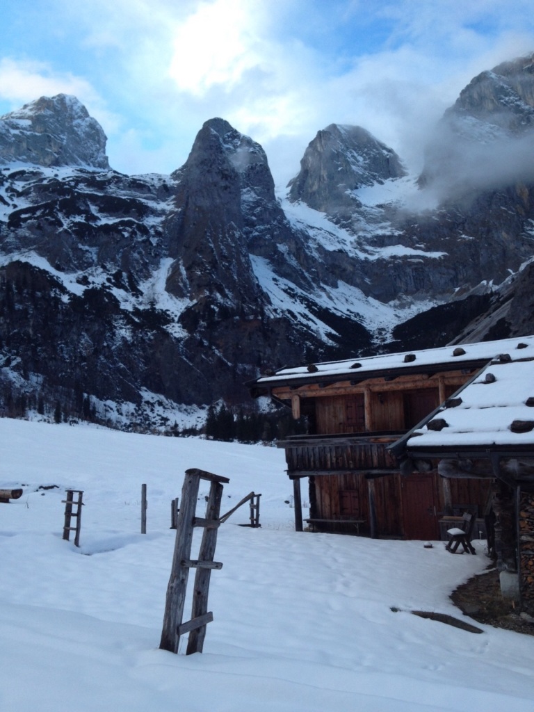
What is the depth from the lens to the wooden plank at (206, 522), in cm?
586.7
